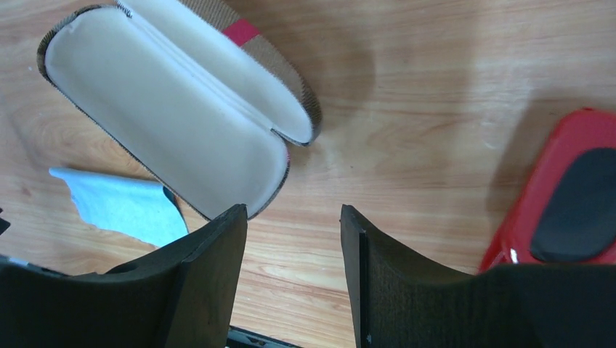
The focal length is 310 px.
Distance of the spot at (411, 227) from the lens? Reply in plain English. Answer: Along the camera's viewing axis, the spot at (411, 227) is 17.2 cm out.
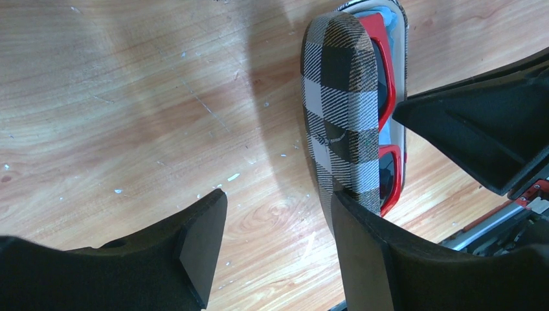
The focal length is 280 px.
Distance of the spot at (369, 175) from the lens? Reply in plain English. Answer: Along the camera's viewing axis, the spot at (369, 175) is 13.2 cm out.
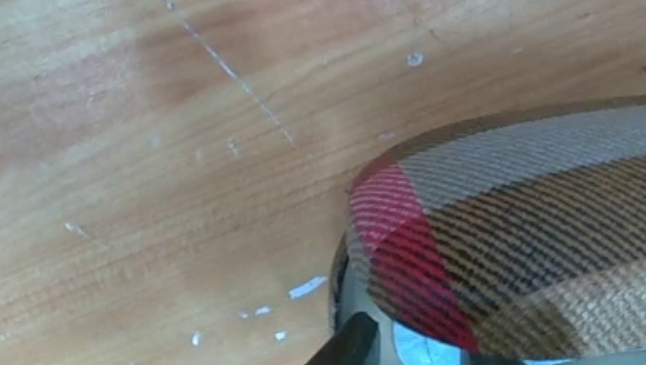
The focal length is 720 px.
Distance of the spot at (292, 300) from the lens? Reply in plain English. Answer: Along the camera's viewing axis, the spot at (292, 300) is 15.9 cm out.
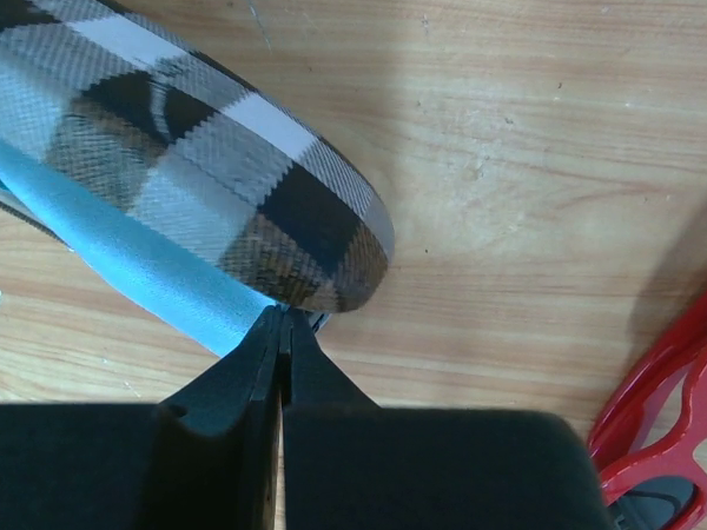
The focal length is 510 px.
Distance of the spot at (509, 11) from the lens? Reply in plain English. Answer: Along the camera's viewing axis, the spot at (509, 11) is 13.9 cm out.
